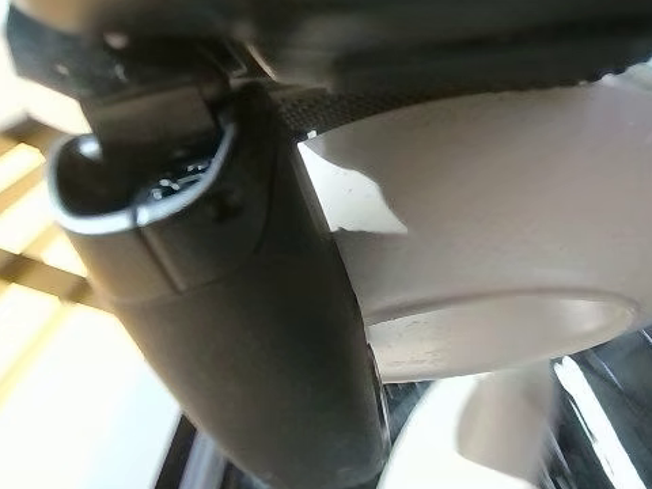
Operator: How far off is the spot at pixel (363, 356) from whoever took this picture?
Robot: Maybe 8.2 centimeters.
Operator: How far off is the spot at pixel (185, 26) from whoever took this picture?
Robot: Maybe 5.2 centimeters.
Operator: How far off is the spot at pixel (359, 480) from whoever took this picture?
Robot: Maybe 9.4 centimeters.
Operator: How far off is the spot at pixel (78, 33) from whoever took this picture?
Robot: Maybe 5.2 centimeters.
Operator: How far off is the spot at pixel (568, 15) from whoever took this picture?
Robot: Maybe 5.1 centimeters.
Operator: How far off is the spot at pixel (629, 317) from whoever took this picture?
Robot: Maybe 12.0 centimeters.
